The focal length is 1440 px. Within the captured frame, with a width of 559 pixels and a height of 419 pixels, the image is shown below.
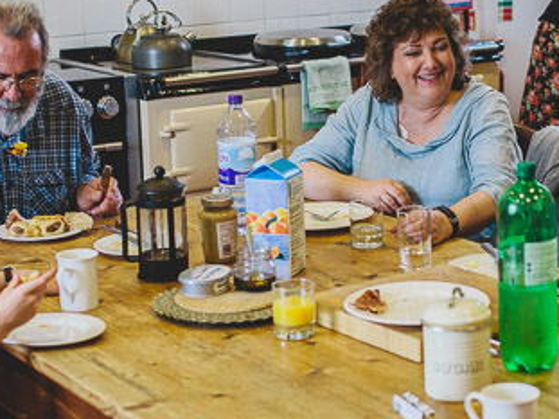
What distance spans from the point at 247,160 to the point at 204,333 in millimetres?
673

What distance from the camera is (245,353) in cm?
251

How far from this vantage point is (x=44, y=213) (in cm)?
372

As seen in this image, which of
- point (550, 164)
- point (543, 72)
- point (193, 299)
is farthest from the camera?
point (543, 72)

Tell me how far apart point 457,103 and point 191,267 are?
0.87 metres

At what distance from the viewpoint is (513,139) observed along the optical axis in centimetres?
346

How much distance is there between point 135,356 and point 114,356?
4 cm

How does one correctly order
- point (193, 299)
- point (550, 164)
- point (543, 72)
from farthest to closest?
point (543, 72), point (550, 164), point (193, 299)

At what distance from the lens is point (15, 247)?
3384mm

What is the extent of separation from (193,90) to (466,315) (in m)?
3.10

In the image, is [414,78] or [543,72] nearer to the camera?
[414,78]

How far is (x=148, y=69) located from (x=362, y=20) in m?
1.39

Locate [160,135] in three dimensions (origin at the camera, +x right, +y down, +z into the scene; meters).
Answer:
(-0.41, -0.26, 5.04)

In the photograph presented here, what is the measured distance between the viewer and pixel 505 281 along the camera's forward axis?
229 cm

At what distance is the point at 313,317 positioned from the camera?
2578mm

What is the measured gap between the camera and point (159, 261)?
3000 mm

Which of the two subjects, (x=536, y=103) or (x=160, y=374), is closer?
(x=160, y=374)

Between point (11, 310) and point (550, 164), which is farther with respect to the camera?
point (550, 164)

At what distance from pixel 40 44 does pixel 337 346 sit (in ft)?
4.71

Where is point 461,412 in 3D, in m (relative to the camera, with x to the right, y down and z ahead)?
(0.27, 0.30, 2.14)

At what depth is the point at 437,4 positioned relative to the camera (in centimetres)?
351

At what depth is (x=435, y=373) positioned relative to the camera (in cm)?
218

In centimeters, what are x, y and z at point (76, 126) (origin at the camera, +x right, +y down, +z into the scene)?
(-52, -21, 376)
